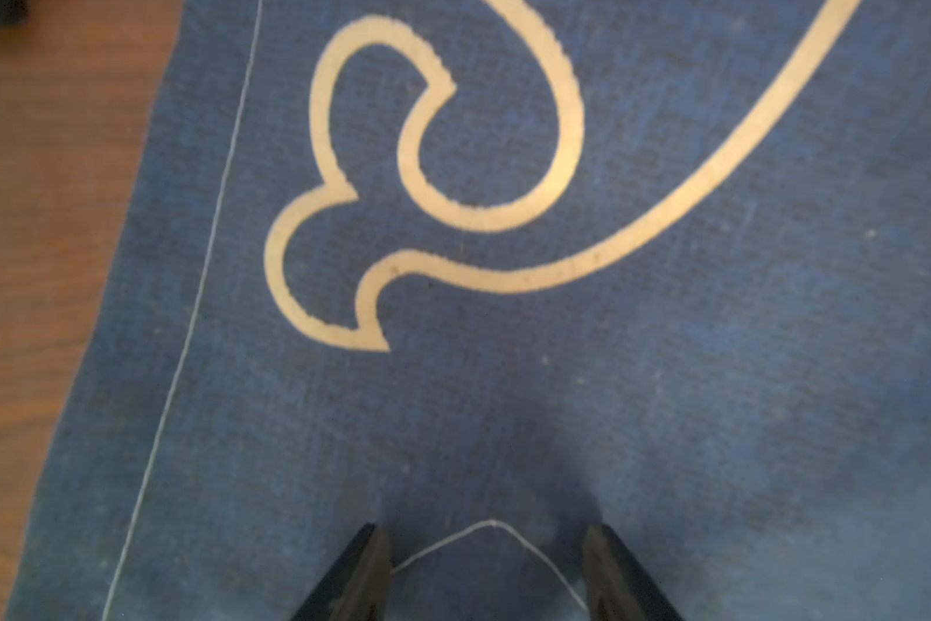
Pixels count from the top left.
fingers to the fabric near (742, 371) forward along the tool axis	0.5cm
Own-frame vertical fingertip shift toward the fabric near (742, 371)	up
TCP lateral offset to the fabric near (742, 371)	5.6cm to the right
